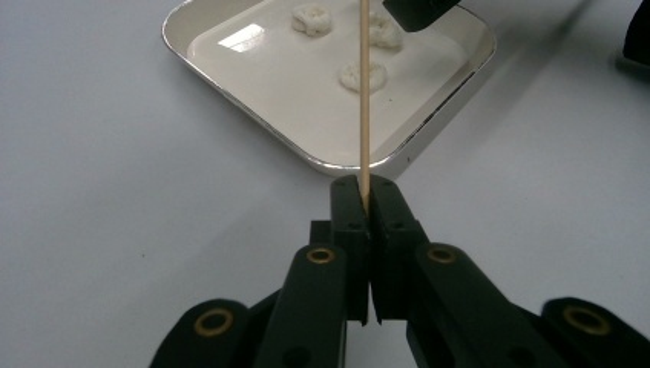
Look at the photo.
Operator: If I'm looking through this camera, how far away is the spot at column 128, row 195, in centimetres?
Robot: 14.9 centimetres
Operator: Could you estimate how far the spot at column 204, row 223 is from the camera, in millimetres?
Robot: 145 millimetres
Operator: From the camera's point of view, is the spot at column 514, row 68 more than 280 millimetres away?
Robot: No
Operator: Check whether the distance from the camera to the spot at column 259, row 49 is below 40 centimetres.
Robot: Yes
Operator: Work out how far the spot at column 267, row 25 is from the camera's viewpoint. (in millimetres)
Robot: 211 millimetres
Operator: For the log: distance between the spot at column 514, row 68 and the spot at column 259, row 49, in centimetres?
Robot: 16.1 centimetres
